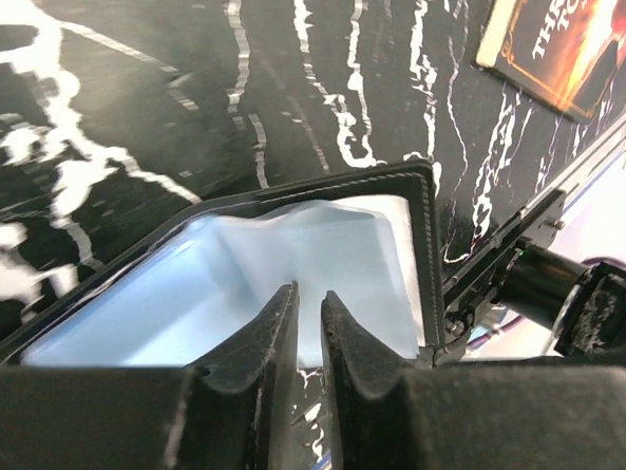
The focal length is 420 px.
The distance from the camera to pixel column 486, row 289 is 36.4 cm.
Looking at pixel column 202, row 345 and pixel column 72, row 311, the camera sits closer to pixel column 72, row 311.
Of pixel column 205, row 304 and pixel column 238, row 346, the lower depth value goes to pixel column 238, row 346.
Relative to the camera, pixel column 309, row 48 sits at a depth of 15.2 cm.
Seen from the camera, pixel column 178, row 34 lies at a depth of 12.1 cm.
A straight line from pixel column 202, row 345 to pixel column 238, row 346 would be 7.3 cm long.
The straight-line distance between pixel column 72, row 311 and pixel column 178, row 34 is 8.9 cm.
